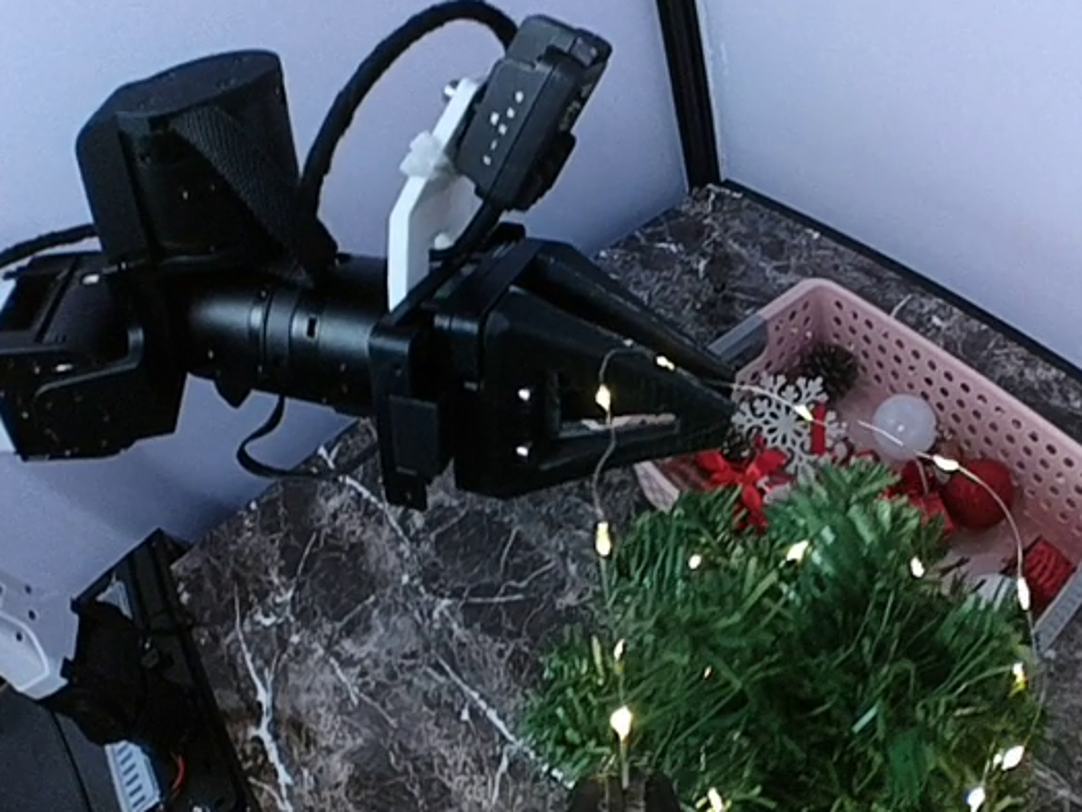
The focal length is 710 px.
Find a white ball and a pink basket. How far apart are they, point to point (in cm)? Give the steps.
White ball: pixel (907, 419), depth ≈ 46.9 cm
Pink basket: pixel (1076, 503), depth ≈ 40.1 cm
Difference in the image plane ≈ 11.6 cm
Depth difference = 46.9 − 40.1 = 6.8 cm
Total distance = √(difference in the image plane² + depth difference²) = √(11.6² + 6.8²) = 13.4 cm
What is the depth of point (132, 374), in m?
0.20
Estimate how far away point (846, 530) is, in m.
0.19
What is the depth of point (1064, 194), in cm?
45.5
